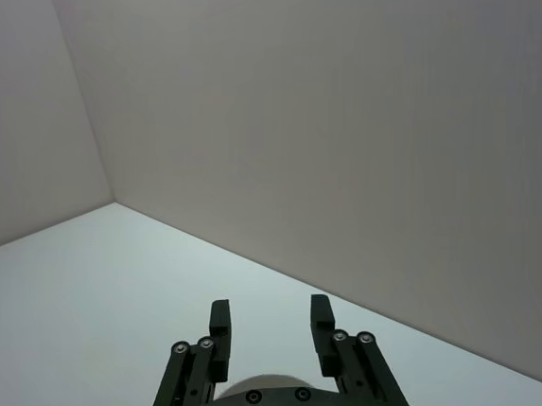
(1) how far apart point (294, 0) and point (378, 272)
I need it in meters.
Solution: Approx. 0.329 m.
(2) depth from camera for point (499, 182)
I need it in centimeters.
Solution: Approx. 32.8 cm.
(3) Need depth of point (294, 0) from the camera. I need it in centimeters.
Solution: Approx. 39.3 cm.
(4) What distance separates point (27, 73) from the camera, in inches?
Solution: Approx. 27.5 in.
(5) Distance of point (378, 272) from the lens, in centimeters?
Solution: Approx. 46.9 cm.
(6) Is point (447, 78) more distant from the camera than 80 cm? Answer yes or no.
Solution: No.
